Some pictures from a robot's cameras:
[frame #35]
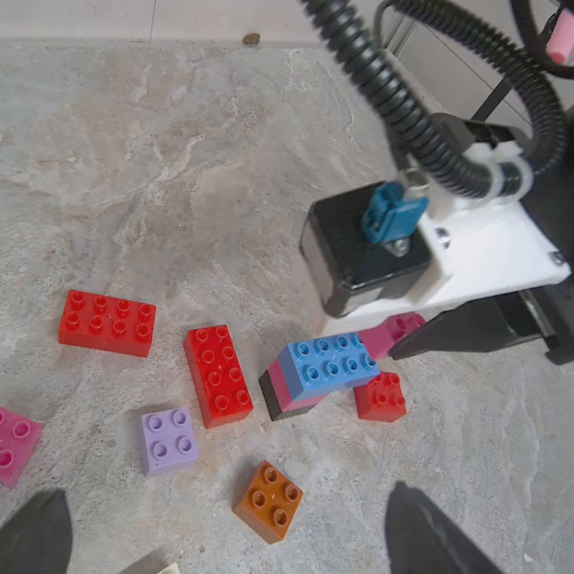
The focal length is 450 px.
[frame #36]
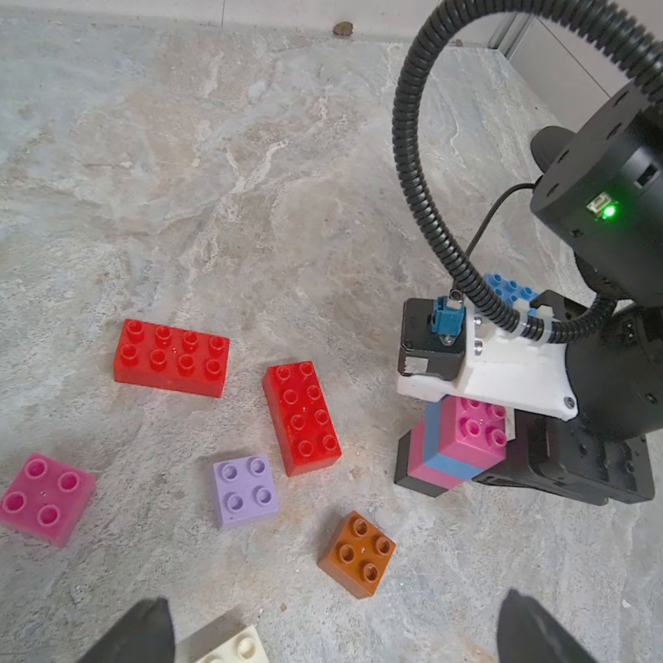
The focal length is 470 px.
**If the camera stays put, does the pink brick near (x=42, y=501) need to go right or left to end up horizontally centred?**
right

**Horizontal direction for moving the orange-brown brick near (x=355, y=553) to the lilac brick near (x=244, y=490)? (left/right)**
left

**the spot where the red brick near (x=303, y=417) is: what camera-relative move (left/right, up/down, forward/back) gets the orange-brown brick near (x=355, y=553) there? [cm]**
3.1 to the left, 6.5 up and 3.0 forward

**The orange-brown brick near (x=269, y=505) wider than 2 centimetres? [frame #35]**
Yes

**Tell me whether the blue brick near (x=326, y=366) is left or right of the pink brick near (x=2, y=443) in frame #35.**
right

